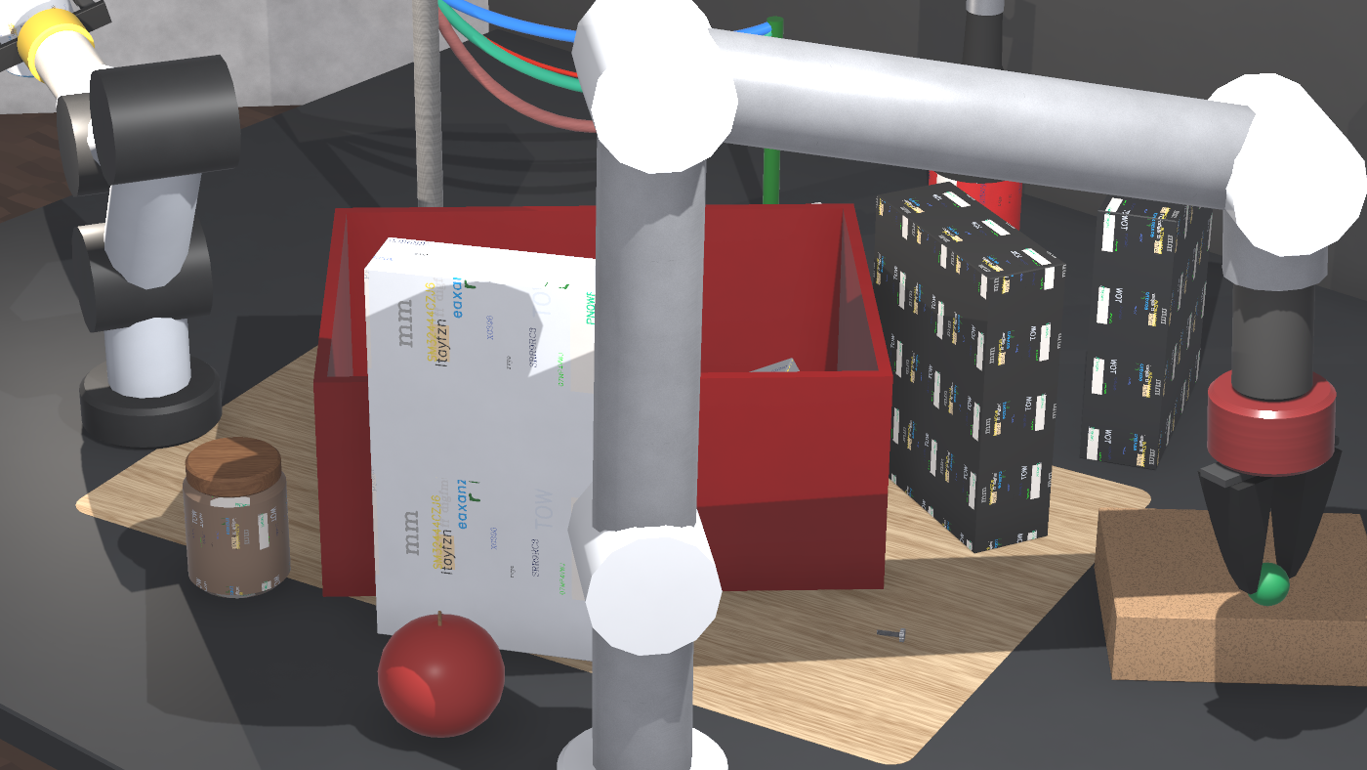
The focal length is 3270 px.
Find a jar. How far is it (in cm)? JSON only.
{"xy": [236, 517], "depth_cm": 228.1}
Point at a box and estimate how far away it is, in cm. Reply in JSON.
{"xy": [480, 438], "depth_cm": 218.6}
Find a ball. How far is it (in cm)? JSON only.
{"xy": [1271, 585], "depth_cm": 207.2}
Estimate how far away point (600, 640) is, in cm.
201.2
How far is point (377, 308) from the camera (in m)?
2.160
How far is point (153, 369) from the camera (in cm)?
250.9
